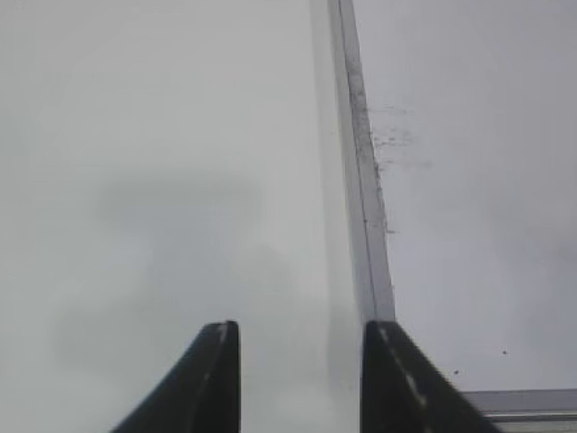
distance from camera to point (x=112, y=250) ... 37.7 cm
point (x=123, y=171) range from camera ... 41.4 cm
farthest of point (x=111, y=404) and point (x=111, y=174) ... Point (x=111, y=174)
farther from lens, point (x=448, y=65) or point (x=514, y=331) ... Point (x=448, y=65)
point (x=372, y=140) depth value ... 42.0 cm
